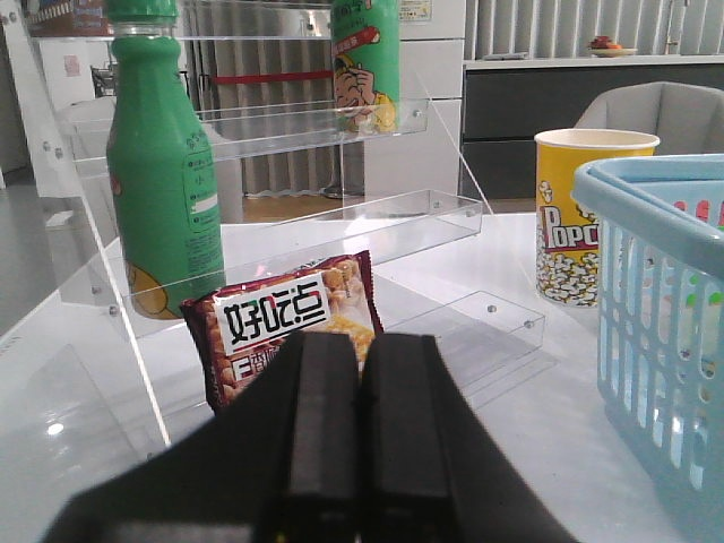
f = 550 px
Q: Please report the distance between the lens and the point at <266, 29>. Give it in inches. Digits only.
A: 21.2
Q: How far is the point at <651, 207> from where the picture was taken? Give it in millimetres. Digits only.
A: 299
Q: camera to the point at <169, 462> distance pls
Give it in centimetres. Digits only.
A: 7.1
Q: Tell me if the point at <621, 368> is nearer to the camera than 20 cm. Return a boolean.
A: false
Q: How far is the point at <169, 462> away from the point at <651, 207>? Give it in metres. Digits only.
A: 0.294
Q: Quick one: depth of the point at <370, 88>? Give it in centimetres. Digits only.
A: 52.8
